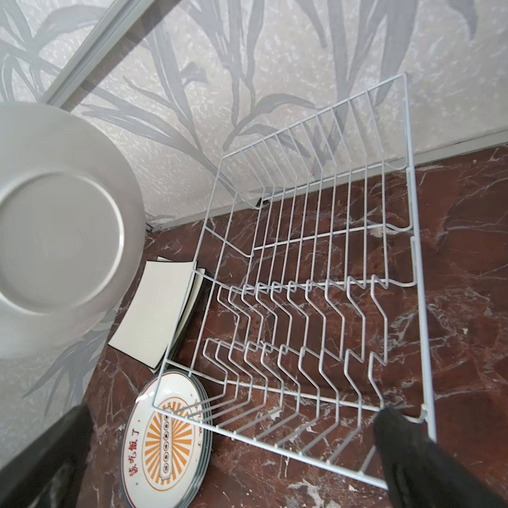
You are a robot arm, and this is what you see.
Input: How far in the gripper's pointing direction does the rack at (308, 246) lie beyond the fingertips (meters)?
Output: 0.388 m more.
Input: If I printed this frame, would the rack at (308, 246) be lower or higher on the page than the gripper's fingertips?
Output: The rack at (308, 246) is higher in the frame.
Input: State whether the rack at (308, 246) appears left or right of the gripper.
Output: Right, I think.
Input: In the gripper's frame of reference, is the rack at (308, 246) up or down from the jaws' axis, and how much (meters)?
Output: It's 0.122 m down.
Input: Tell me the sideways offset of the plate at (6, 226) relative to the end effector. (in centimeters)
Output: 16.0 cm to the left.
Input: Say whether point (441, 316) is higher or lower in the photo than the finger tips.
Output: Point (441, 316) is higher in the photo.
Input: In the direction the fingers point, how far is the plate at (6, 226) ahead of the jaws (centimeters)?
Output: Still 13.5 cm.
